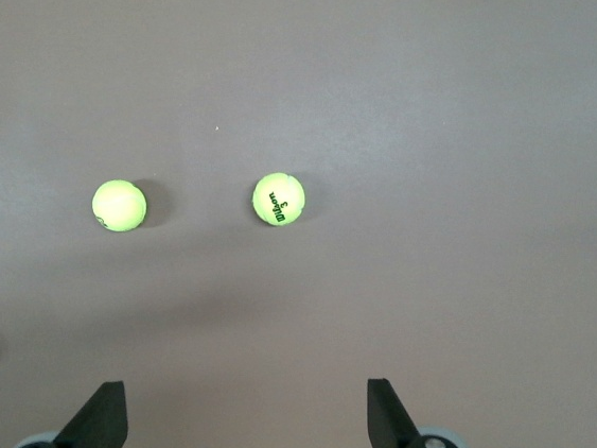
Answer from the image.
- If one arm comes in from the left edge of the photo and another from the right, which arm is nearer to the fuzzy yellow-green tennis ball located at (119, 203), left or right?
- left
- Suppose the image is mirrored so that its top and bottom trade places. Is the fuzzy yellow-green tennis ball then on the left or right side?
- left
